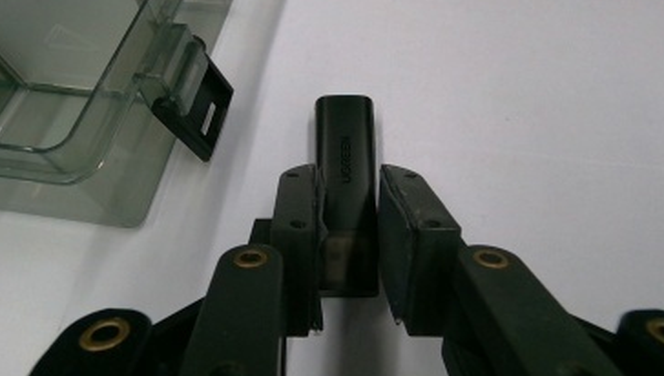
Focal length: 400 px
Behind the spot at (x=126, y=152), at a greater camera distance, sits the spot at (x=518, y=156), by 2.7cm.
Of the spot at (x=217, y=126) and the spot at (x=608, y=6), the one nearer the lens is the spot at (x=217, y=126).
Relative to the camera, the spot at (x=365, y=70) sits at a depth of 14.6cm.
In this image, the depth of the spot at (x=349, y=230) is roughly 9.7cm.
The camera depth at the spot at (x=230, y=135) is 13.1cm.
